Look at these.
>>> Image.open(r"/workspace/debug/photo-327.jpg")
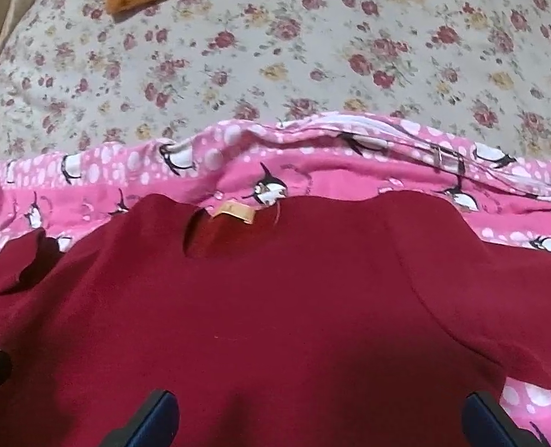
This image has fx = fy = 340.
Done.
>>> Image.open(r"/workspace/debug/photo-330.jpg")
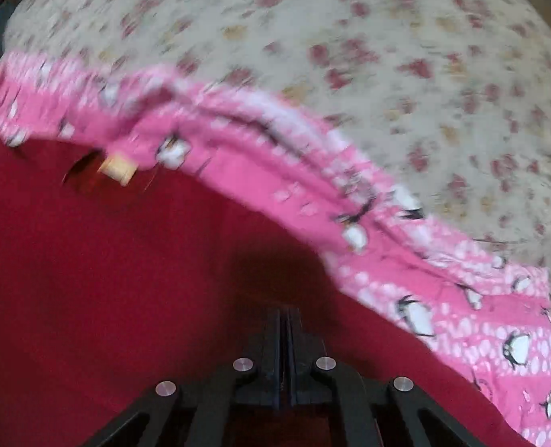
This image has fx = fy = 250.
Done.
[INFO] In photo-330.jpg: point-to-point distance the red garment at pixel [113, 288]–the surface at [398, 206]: 0.234 m.
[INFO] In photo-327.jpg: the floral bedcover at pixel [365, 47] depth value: 0.334 m.
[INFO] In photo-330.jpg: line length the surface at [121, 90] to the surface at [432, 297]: 0.382 m.
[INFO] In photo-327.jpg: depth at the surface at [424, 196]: 0.245 m.
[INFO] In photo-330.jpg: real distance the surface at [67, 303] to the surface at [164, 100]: 0.189 m.
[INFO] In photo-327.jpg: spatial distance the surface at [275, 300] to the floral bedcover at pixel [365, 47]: 0.295 m.
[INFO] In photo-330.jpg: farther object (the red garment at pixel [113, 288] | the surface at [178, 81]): The surface at [178, 81].
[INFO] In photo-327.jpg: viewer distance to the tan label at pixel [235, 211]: 0.325 m.
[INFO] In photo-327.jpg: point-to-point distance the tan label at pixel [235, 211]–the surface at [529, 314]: 0.262 m.
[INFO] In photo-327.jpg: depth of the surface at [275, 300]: 0.207 m.
